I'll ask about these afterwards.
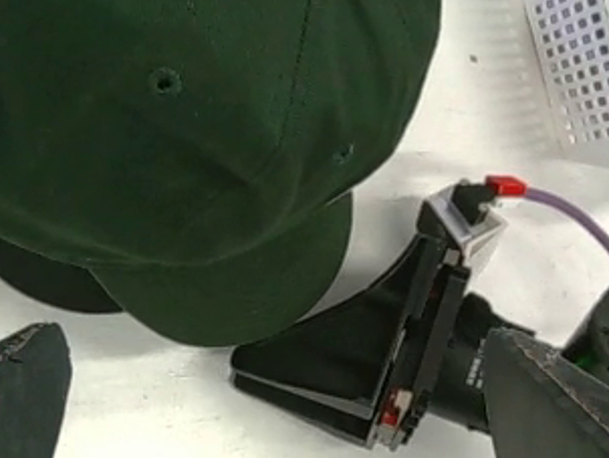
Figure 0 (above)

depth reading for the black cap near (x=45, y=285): 37.8 centimeters.
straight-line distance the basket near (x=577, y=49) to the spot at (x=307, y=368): 28.9 centimeters.
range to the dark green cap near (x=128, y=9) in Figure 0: 18.2 centimeters.
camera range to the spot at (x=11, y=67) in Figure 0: 18.9 centimeters.
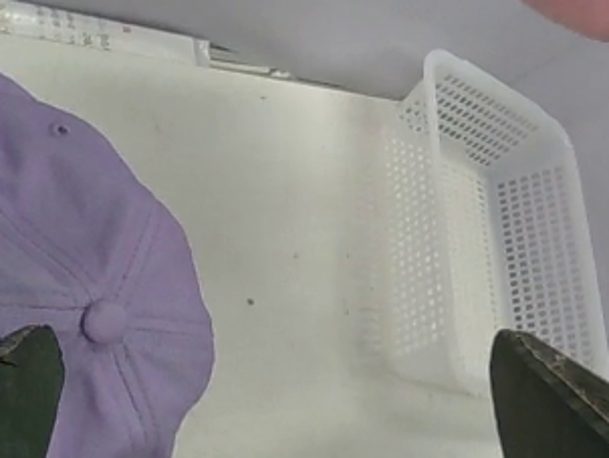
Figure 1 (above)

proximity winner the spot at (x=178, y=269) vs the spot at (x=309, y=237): The spot at (x=178, y=269).
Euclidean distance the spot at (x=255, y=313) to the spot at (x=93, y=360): 41.3 centimeters.
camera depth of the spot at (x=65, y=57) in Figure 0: 18.6 centimeters.
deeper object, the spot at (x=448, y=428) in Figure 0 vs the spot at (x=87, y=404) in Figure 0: The spot at (x=448, y=428) in Figure 0.
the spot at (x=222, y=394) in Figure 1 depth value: 61.9 centimeters.
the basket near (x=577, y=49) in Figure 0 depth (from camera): 52.8 centimeters.
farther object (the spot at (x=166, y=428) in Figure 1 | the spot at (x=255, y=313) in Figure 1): The spot at (x=255, y=313) in Figure 1.
